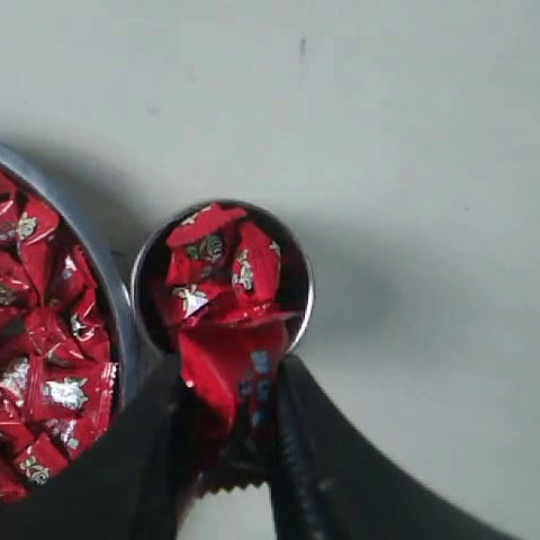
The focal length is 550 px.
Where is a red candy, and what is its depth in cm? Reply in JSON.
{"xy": [41, 461], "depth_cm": 25.2}
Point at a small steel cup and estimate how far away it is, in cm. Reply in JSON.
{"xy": [296, 295], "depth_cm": 20.4}
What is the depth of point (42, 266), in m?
0.245
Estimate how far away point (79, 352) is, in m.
0.250
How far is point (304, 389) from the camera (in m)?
0.099
